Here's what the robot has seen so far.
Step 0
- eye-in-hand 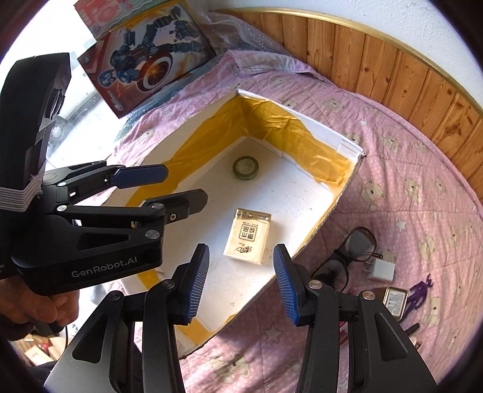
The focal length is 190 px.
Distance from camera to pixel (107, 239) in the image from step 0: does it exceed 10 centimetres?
nope
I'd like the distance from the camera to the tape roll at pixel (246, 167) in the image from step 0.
33.7 centimetres
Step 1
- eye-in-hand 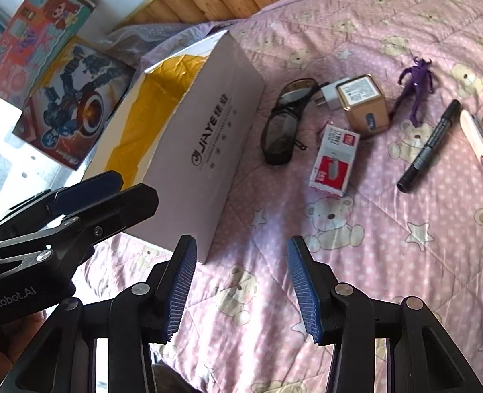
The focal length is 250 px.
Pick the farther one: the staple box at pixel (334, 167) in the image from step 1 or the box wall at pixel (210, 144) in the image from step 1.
the box wall
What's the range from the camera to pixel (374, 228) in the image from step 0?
25.2 centimetres
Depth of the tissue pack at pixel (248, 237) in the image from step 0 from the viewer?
26.0 centimetres
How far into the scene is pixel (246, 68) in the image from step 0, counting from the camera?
49.5 centimetres
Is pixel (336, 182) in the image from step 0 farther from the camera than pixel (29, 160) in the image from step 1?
nope
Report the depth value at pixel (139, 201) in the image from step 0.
27.3 centimetres
